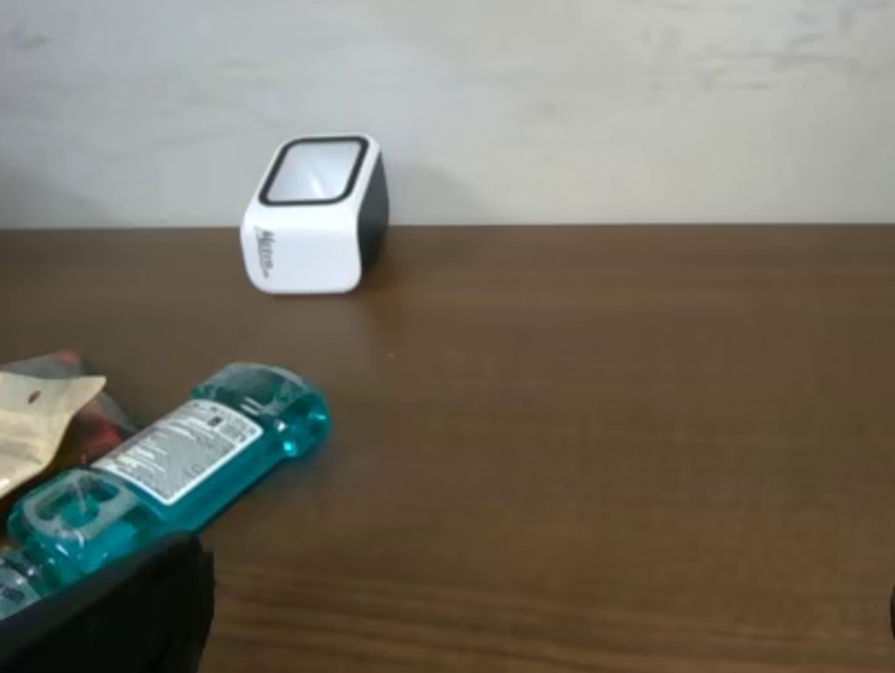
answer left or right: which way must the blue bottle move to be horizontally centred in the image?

right

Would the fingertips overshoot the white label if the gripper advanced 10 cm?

no

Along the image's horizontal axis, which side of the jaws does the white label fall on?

left

